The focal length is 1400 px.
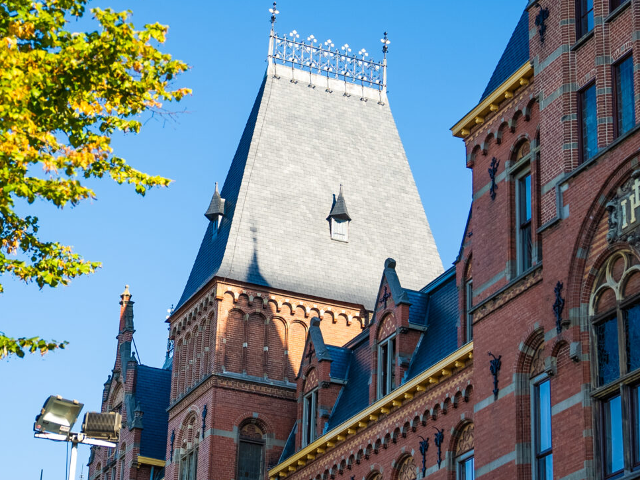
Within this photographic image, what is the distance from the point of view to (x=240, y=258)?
42.2 m

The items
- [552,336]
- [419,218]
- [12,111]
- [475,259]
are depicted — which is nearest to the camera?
[12,111]

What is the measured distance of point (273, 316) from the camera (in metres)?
41.9

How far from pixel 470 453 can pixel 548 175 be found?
7.39 m

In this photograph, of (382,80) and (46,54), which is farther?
(382,80)

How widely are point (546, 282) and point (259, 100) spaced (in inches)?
1000

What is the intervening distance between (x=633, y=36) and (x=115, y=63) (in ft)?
28.5

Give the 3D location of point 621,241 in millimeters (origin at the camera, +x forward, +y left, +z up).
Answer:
(21096, -4517, -29)

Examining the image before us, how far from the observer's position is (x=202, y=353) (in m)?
41.9

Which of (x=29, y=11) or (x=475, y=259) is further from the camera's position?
(x=475, y=259)

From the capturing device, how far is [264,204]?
144 feet

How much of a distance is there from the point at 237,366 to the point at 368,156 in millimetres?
10388

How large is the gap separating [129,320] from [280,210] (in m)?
10.7

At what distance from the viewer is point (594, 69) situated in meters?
23.2

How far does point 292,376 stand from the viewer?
4154 centimetres

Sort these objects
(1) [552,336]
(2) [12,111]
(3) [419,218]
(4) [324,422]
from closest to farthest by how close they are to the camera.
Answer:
(2) [12,111] < (1) [552,336] < (4) [324,422] < (3) [419,218]

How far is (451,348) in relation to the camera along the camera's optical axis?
31415mm

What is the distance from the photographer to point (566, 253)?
22.6m

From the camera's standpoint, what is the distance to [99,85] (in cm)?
1804

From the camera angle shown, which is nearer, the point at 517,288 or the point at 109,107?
the point at 109,107

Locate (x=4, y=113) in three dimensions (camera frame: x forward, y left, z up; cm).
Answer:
(1621, 367, 147)

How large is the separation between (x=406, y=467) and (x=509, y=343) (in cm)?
763

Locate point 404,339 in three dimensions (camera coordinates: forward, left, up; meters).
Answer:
(33.85, -2.04, -2.41)
